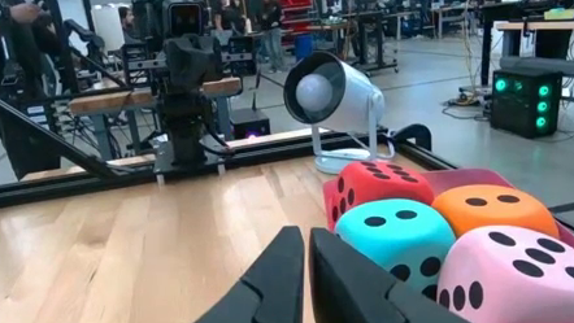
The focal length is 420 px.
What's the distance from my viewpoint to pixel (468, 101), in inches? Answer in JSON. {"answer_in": 165.1}
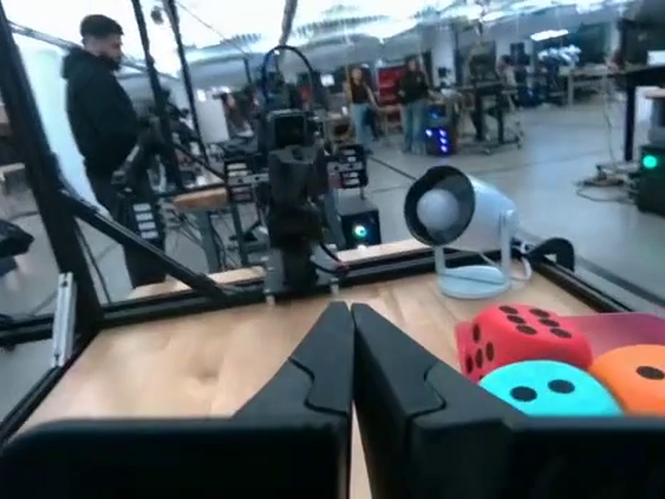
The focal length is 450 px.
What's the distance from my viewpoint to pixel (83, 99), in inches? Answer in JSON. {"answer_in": 78.8}
